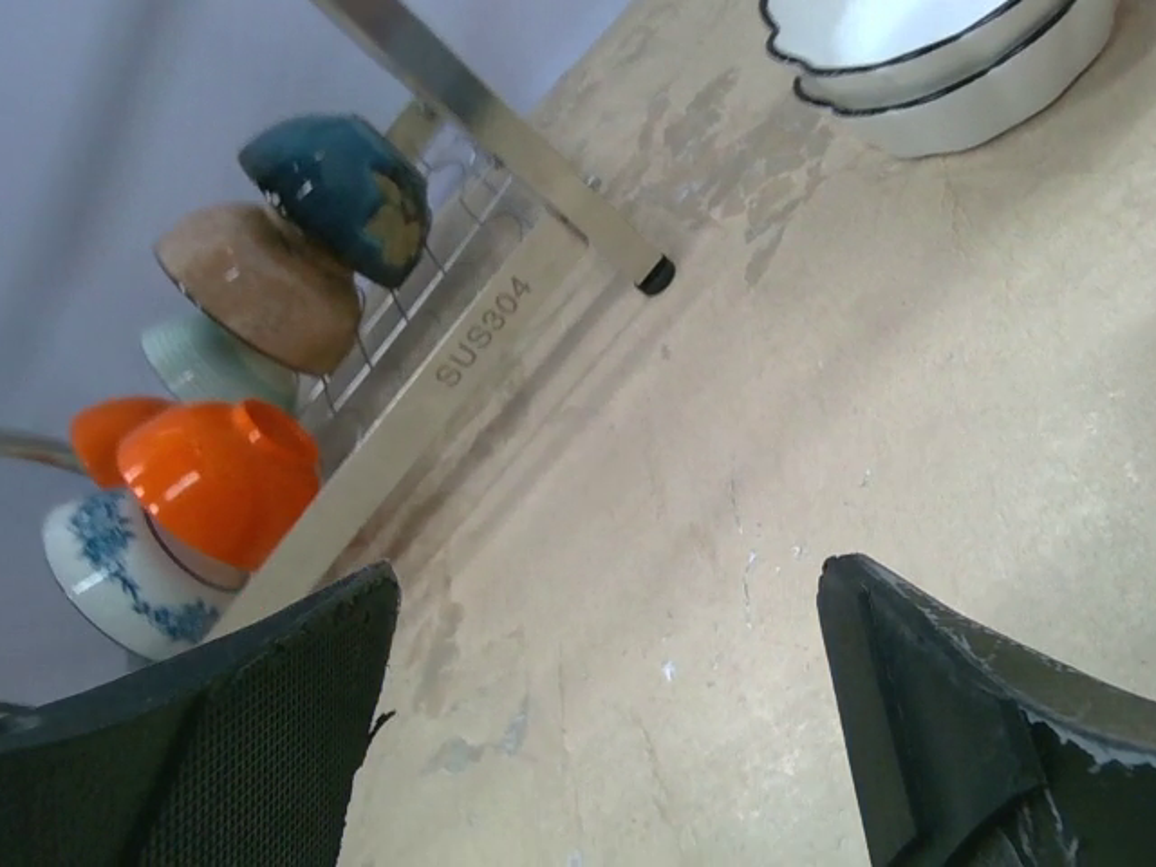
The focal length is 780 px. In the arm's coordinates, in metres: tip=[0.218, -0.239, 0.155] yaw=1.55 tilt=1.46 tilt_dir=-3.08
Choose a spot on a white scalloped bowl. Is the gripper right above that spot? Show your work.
White scalloped bowl: at (945, 121)
Where the gripper would land: (910, 726)
Error right in the picture: about 0.070 m
Error up in the picture: about 0.212 m
Picture right, in the arm's axes = (cos(yaw), sin(yaw)) = (cos(1.55), sin(1.55)) = (0.021, 1.000)
Picture up, in the arm's axes = (-sin(yaw), cos(yaw)) = (-1.000, 0.021)
Move = error right * picture right + error up * picture up = 0.070 * (0.021, 1.000) + 0.212 * (-1.000, 0.021) = (-0.211, 0.074) m
Goal = tip + move = (0.218, -0.239) + (-0.211, 0.074) = (0.007, -0.165) m
Length of the move = sqrt((-0.211)^2 + 0.074^2) = 0.224 m
Lined up (within 0.02 m)? 0.224 >= 0.02, so no
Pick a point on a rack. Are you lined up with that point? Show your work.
Rack: at (439, 353)
Where the gripper would land: (910, 726)
Error right in the picture: about -0.168 m
Error up in the picture: about 0.184 m
Picture right, in the arm's axes = (cos(yaw), sin(yaw)) = (cos(1.55), sin(1.55)) = (0.021, 1.000)
Picture up, in the arm's axes = (-sin(yaw), cos(yaw)) = (-1.000, 0.021)
Move = error right * picture right + error up * picture up = -0.168 * (0.021, 1.000) + 0.184 * (-1.000, 0.021) = (-0.188, -0.164) m
Goal = tip + move = (0.218, -0.239) + (-0.188, -0.164) = (0.030, -0.403) m
Length of the move = sqrt((-0.188)^2 + (-0.164)^2) = 0.249 m
Lined up (within 0.02 m)? 0.249 >= 0.02, so no
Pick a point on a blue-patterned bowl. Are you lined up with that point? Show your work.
Blue-patterned bowl: at (152, 591)
Where the gripper would land: (910, 726)
Error right in the picture: about -0.354 m
Error up in the picture: about 0.101 m
Picture right, in the arm's axes = (cos(yaw), sin(yaw)) = (cos(1.55), sin(1.55)) = (0.021, 1.000)
Picture up, in the arm's axes = (-sin(yaw), cos(yaw)) = (-1.000, 0.021)
Move = error right * picture right + error up * picture up = -0.354 * (0.021, 1.000) + 0.101 * (-1.000, 0.021) = (-0.108, -0.352) m
Goal = tip + move = (0.218, -0.239) + (-0.108, -0.352) = (0.110, -0.591) m
Length of the move = sqrt((-0.108)^2 + (-0.352)^2) = 0.368 m
Lined up (within 0.02 m)? 0.368 >= 0.02, so no
